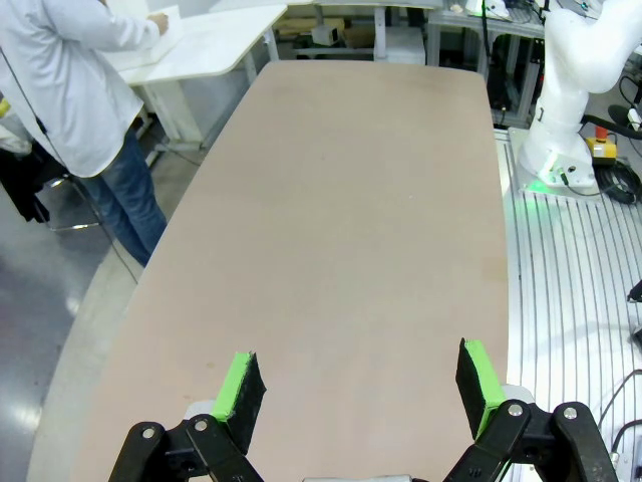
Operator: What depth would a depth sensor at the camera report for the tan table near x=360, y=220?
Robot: 61 cm
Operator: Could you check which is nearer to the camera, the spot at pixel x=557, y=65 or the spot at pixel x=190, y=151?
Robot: the spot at pixel x=557, y=65
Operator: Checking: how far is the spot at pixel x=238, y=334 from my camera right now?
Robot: 52 cm
